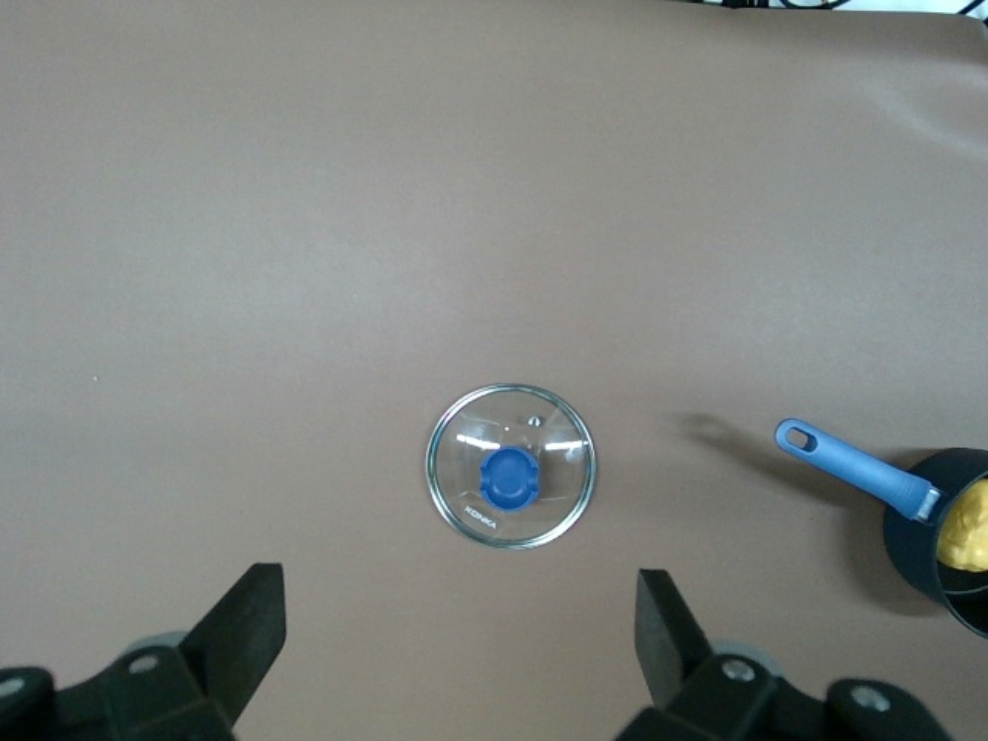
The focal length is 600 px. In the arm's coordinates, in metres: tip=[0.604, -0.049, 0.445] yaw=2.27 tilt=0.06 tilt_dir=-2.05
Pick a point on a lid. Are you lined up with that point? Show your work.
Lid: at (510, 459)
Where the gripper would land: (501, 425)
Offset right in the image ≈ 0.009 m
Offset up in the image ≈ -0.026 m
Image right, in the arm's axes = (cos(yaw), sin(yaw)) = (cos(2.27), sin(2.27)) = (-0.644, 0.765)
Image up, in the arm's axes = (-sin(yaw), cos(yaw)) = (-0.765, -0.644)
Move = offset right * image right + offset up * image up = 0.009 * (-0.644, 0.765) + (-0.026) * (-0.765, -0.644) = (0.014, 0.024) m
Target = tip + move = (0.604, -0.049) + (0.014, 0.024) = (0.618, -0.025) m
Distance to move = sqrt(0.014^2 + 0.024^2) = 0.028 m
Lined up (within 0.02 m)? 0.028 >= 0.02, so no
